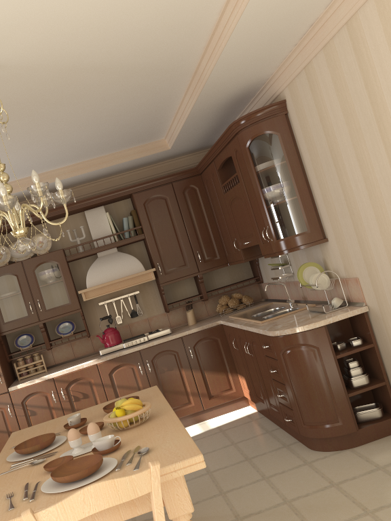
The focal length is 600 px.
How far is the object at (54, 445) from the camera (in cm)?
291.3
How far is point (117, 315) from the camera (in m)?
6.040
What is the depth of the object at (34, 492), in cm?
225.1
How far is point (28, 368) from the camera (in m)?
5.718
